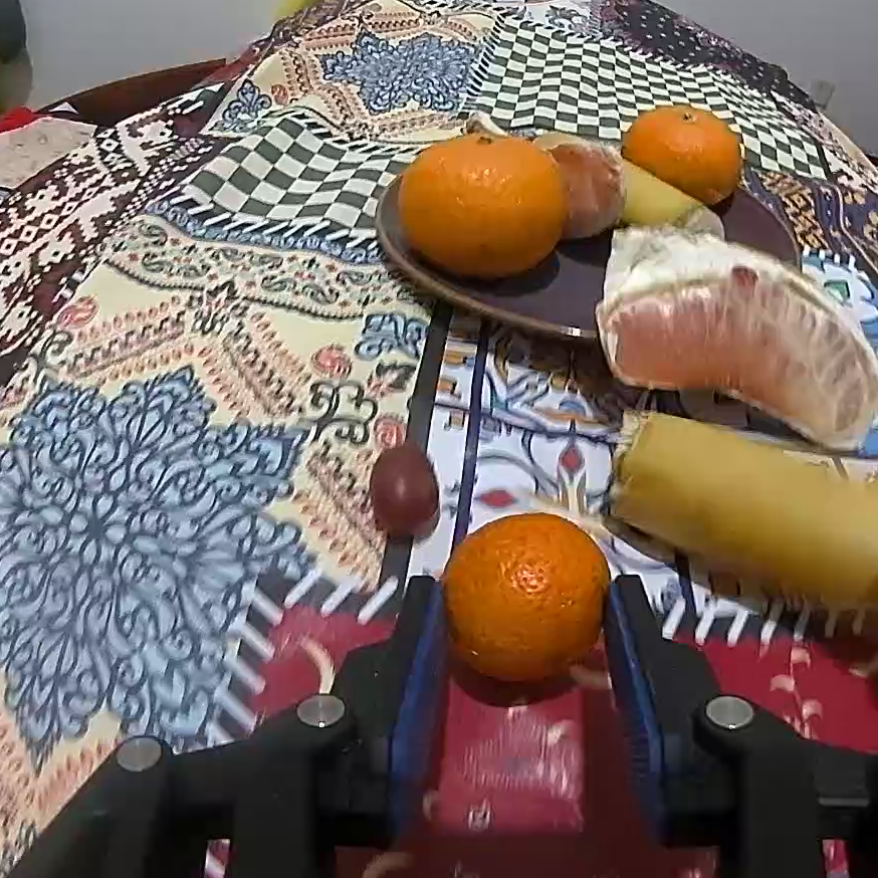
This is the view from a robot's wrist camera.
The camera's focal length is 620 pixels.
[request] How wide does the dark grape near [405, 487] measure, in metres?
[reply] 0.020 metres.
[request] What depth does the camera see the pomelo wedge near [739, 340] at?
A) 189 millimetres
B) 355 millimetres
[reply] A
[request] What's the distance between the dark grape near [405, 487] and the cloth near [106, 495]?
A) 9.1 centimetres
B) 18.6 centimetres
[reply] A
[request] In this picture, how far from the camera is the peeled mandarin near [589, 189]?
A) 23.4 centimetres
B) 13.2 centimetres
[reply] A
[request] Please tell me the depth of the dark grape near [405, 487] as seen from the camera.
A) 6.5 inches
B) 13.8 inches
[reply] A
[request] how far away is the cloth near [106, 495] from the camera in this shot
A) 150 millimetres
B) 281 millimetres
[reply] A
